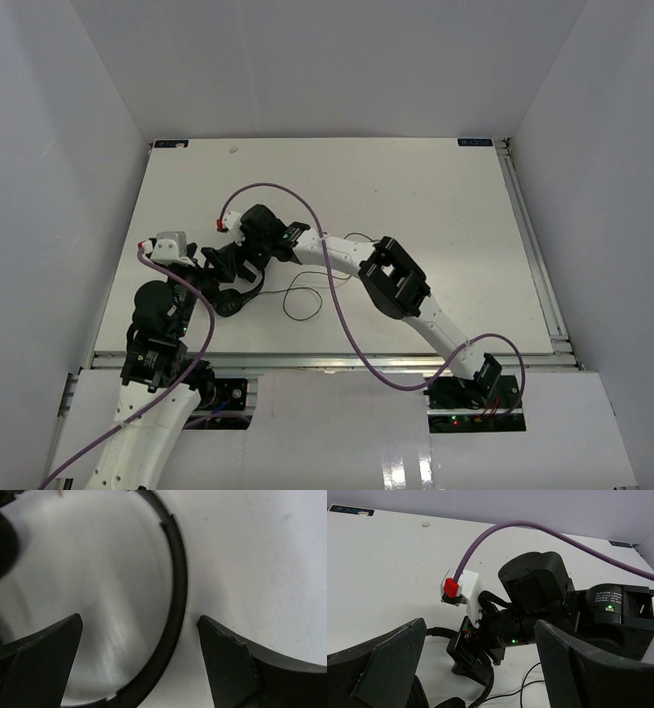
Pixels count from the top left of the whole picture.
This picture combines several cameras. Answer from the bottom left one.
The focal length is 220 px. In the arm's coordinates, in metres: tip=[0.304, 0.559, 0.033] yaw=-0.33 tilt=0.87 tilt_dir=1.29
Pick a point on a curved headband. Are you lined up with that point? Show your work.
Curved headband: at (179, 571)
Spot straight below the gripper: (140, 620)
Gap right in the image ≈ 0.027 m
Gap up in the image ≈ 0.033 m
Image right, in the arm's axes = (cos(yaw), sin(yaw)) = (cos(-0.33), sin(-0.33)) = (0.946, -0.324)
Image up, in the arm's axes = (-sin(yaw), cos(yaw)) = (0.324, 0.946)
Move = gap right × image right + gap up × image up = 0.027 × (0.946, -0.324) + 0.033 × (0.324, 0.946) = (0.036, 0.022) m
New position = tip + move = (0.304, 0.559) + (0.036, 0.022) = (0.340, 0.581) m
Distance to move = √(0.036² + 0.022²) = 0.042 m
Lined up (within 0.02 m)? 0.042 ≥ 0.02, so no
